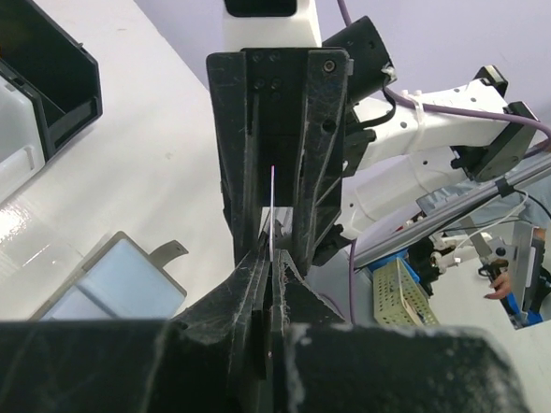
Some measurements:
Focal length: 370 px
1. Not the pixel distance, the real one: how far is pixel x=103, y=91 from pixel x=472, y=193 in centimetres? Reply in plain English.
It comes to 75.8 cm.
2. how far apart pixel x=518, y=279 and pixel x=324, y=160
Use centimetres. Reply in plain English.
76.1 cm or so.
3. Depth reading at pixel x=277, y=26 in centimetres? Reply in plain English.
About 19.8 cm.
